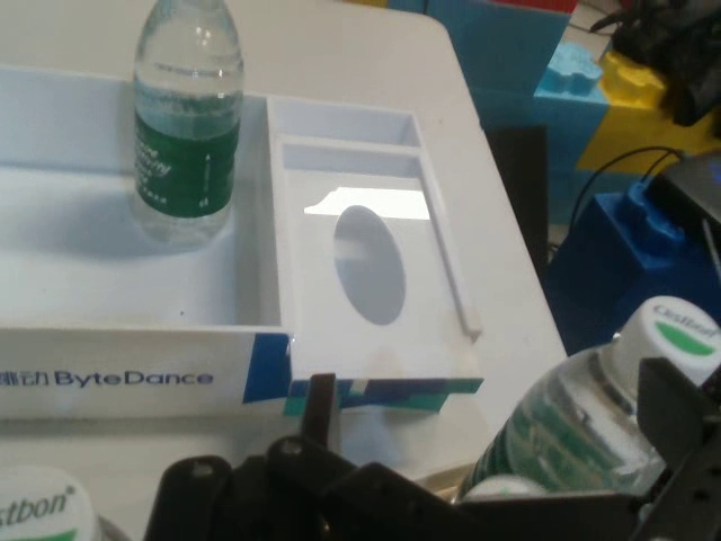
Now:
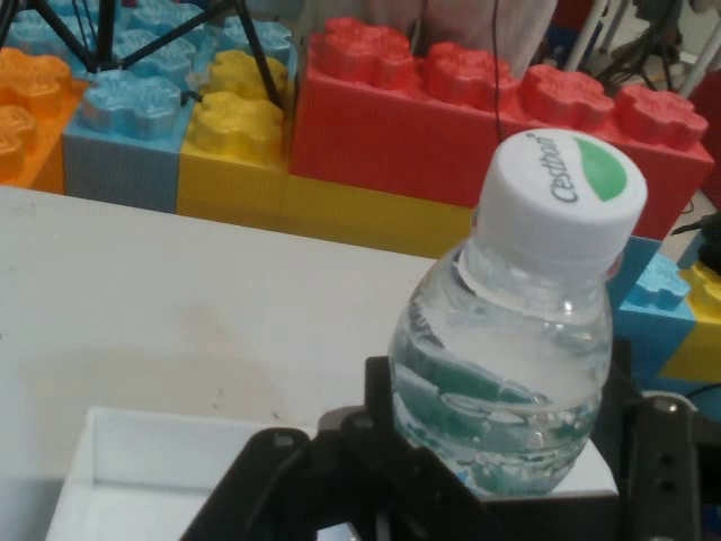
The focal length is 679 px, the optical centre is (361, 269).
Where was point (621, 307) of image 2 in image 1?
[535, 93]
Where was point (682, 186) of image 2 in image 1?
out of view
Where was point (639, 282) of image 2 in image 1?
[551, 66]
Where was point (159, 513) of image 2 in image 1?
[38, 187]
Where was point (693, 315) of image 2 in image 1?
[606, 98]
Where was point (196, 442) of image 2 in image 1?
[61, 104]
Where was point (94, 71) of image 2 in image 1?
out of view
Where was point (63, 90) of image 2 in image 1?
out of view
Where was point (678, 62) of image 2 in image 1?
out of view
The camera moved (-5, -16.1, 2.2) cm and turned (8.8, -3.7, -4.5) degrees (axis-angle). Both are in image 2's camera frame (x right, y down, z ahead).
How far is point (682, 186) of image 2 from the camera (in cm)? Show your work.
In image 1: out of view, so can't triangulate
Depth ≈ 102.5 cm
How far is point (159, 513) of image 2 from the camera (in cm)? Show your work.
In image 1: (38, 187)
Lens distortion: small
With the camera's turn undone = (38, 187) rotated by (-8.8, 3.7, 4.5) degrees = (96, 270)
Shift in y = 270 - 513 = -243 px
Pixels from centre = 270 - 269 = 1 px
Depth = (focal length · move down - pixels from centre · move ahead) / shift = (679 · (-16.1) - 1 · 2.2) / (-243) = (-10931.9 - 2.2) / (-243) = -10934.1 / (-243) = 45.0 cm
